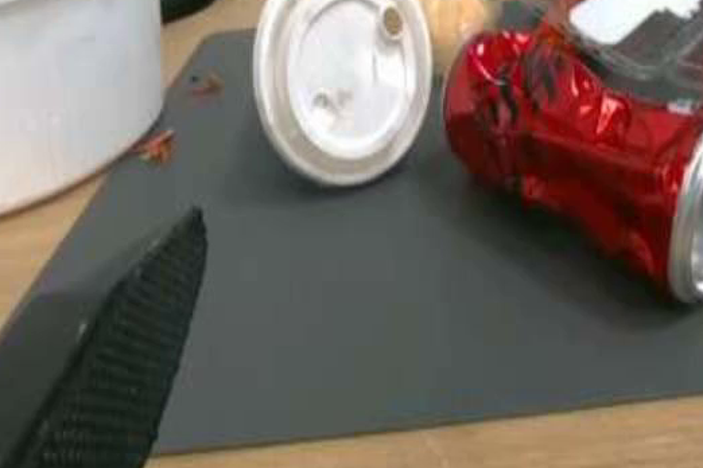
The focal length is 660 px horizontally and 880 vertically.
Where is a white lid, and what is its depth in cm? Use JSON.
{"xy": [340, 49], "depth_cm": 31.8}
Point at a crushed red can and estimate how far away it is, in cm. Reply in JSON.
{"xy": [649, 176], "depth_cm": 23.0}
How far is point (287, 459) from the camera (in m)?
0.210
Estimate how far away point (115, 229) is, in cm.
33.0
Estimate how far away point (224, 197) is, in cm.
34.5
